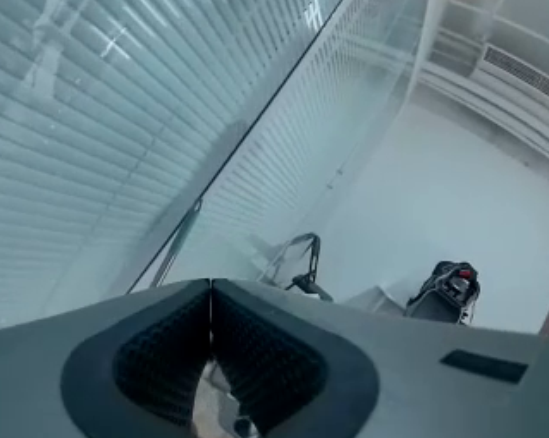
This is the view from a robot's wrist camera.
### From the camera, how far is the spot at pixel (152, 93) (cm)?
28.9 centimetres

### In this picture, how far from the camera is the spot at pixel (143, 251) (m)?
0.525 metres

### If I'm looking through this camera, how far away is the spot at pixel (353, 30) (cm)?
60.7 centimetres

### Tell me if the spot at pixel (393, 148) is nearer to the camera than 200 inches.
yep

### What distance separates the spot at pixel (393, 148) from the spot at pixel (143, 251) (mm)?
2688 millimetres

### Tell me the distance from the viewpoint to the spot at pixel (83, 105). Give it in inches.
8.8 inches

